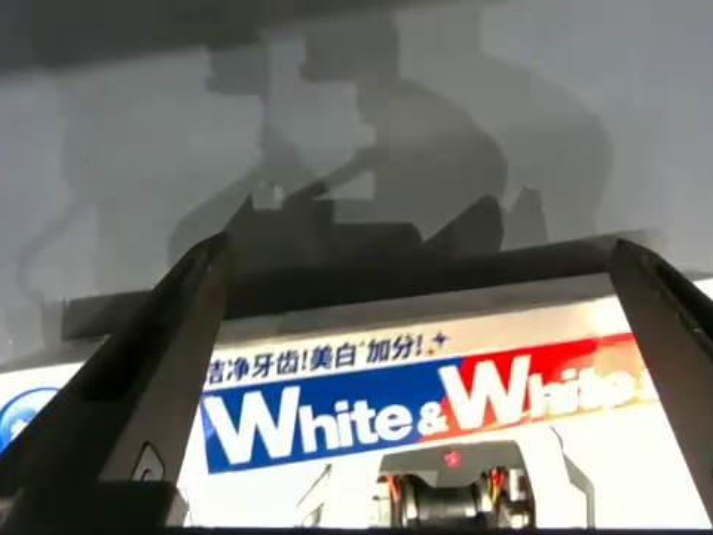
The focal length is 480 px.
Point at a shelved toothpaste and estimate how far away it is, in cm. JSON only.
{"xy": [294, 421], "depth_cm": 14.2}
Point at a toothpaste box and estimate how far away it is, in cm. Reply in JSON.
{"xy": [443, 409], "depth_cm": 14.6}
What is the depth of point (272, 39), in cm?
17.2
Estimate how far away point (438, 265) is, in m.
0.192
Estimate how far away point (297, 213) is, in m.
0.184
